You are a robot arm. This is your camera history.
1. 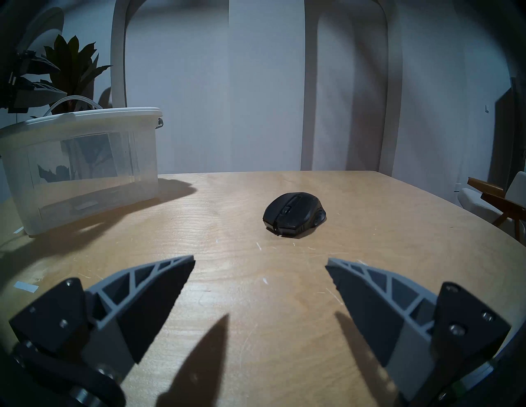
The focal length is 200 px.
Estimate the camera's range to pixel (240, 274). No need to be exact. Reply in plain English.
The camera sees pixel (240, 274) at a depth of 19 cm.
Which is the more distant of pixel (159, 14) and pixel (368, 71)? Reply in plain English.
Comparing pixel (159, 14) with pixel (368, 71), the object at greater depth is pixel (368, 71).
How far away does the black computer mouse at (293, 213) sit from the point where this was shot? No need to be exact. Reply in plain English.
The camera sees the black computer mouse at (293, 213) at a depth of 25 cm.
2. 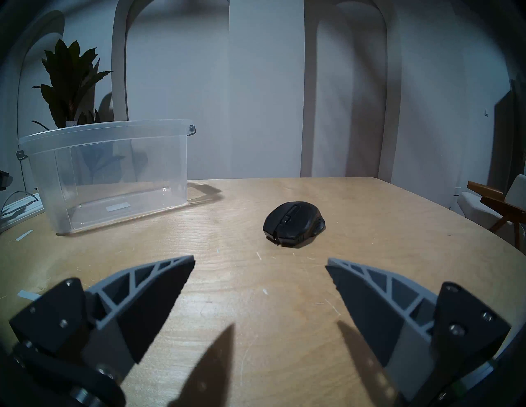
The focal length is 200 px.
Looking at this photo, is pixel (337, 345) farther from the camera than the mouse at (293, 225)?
No
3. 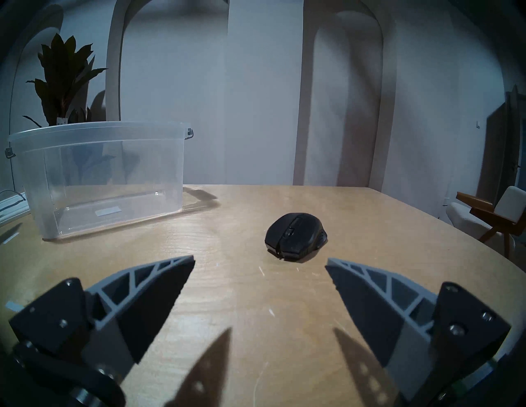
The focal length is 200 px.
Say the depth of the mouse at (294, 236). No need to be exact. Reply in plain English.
The depth at the mouse at (294, 236) is 24 cm.
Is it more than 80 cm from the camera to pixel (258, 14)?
Yes
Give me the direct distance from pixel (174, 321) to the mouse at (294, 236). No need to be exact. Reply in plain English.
Between pixel (174, 321) and the mouse at (294, 236), the distance is 16 cm.
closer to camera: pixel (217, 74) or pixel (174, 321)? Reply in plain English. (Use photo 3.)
Comparing pixel (217, 74) with pixel (174, 321), the nearer to the camera is pixel (174, 321).
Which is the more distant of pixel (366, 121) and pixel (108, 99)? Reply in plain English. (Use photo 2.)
Of pixel (366, 121) and pixel (108, 99), the one farther from the camera is pixel (366, 121).
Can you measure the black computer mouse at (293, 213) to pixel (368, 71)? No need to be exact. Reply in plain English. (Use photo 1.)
Between the black computer mouse at (293, 213) and pixel (368, 71), the distance is 183 cm.
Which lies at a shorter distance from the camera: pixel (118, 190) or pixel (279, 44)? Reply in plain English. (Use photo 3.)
Of the two, pixel (118, 190) and pixel (279, 44), the one nearest the camera is pixel (118, 190).
